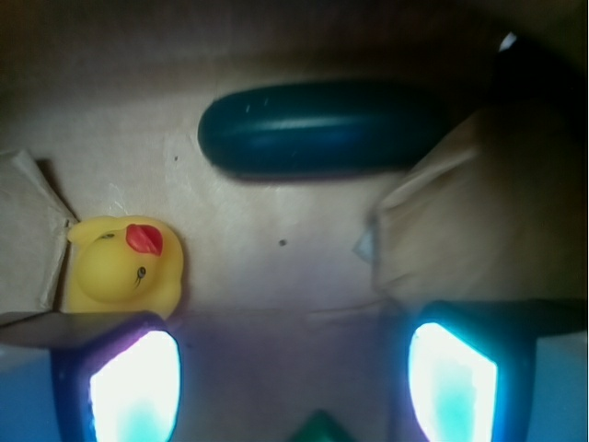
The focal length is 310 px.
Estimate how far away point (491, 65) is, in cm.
8.8
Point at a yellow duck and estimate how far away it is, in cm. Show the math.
Pixel: (127, 267)
Endpoints: (74, 262), (182, 269)
Size in the image = sqrt((182 - 74)^2 + (269 - 262)^2) = 108 px
Actual size ≈ 2.8 cm
Distance from the camera = focal length * actual size / size in the image = 310 * 2.8 / 108 = 8.0 cm
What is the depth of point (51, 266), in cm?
9.6
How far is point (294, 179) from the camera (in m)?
0.100
